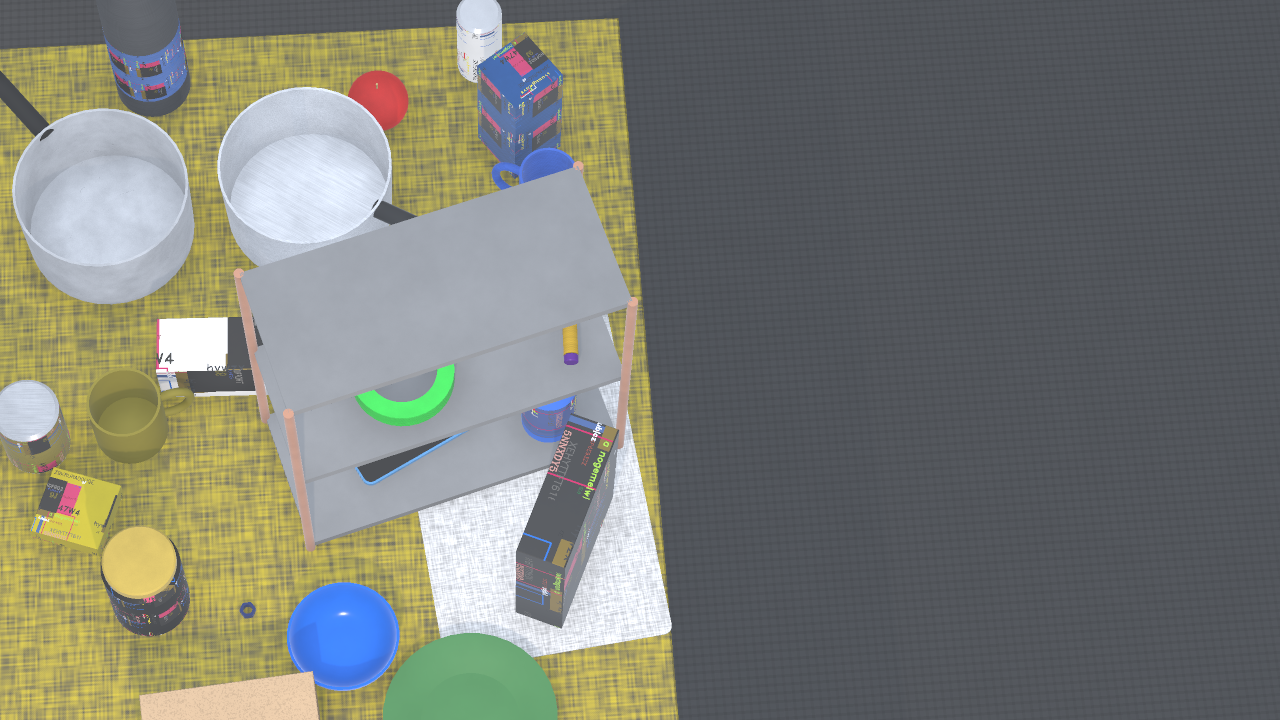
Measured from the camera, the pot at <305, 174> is 3.8 m away.
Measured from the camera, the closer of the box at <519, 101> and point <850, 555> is the box at <519, 101>.
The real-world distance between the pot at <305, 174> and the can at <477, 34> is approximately 0.3 m.
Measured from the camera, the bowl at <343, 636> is 3.6 m away.
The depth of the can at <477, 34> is 3.8 m.
